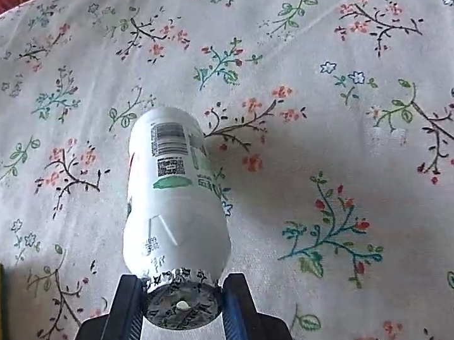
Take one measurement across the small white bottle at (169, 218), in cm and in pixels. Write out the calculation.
Physical size ≈ 3.2 cm
Edge pixels: (127, 216), (226, 221)
Apparent size = √((226 - 127)² + (221 - 216)²) = 99 px
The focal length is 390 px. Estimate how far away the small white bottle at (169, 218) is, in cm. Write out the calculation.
Distance = focal length × physical size / apparent size = 390 × 3.2 / 99 = 12.6 cm
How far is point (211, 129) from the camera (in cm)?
21.8
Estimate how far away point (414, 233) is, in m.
0.152
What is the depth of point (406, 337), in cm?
13.6
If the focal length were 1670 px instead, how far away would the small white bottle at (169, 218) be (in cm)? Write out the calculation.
Distance = focal length × physical size / apparent size = 1670 × 3.2 / 99 = 54.0 cm
